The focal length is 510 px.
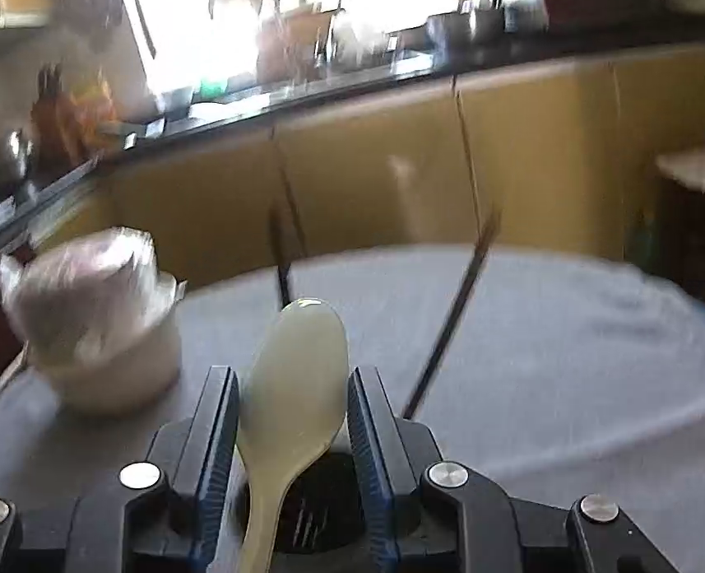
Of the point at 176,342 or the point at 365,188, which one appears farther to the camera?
the point at 365,188

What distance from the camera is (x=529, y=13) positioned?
1218mm

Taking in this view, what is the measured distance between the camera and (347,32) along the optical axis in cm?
120.2

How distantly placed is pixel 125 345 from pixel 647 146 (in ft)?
4.101

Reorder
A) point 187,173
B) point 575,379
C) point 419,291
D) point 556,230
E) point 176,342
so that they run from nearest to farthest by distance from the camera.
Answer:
point 575,379, point 176,342, point 419,291, point 187,173, point 556,230

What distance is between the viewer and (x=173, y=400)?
476 millimetres

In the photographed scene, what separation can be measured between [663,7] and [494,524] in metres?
1.605

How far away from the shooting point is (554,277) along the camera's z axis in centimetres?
52.2

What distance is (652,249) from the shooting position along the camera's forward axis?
1.190 m

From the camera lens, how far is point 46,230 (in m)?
0.822

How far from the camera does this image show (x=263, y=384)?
12.1 cm

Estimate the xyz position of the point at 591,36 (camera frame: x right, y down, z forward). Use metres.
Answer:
(0.629, -0.608, 1.067)

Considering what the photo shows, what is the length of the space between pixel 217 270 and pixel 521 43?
3.182 ft

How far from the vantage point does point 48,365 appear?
0.415 metres

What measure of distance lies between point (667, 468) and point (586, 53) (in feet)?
3.447

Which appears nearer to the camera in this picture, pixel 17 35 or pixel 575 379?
pixel 575 379

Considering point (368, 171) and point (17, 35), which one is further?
point (17, 35)

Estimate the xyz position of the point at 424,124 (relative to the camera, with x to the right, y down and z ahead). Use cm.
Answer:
(16.6, -35.4, 107.5)

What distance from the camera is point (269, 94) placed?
4.330ft

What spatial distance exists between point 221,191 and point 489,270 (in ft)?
2.432

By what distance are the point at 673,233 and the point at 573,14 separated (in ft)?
2.123

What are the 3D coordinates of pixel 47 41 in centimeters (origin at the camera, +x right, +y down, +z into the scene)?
(-104.8, -85.0, 137.4)

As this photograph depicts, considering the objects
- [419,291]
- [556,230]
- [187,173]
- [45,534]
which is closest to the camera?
[45,534]
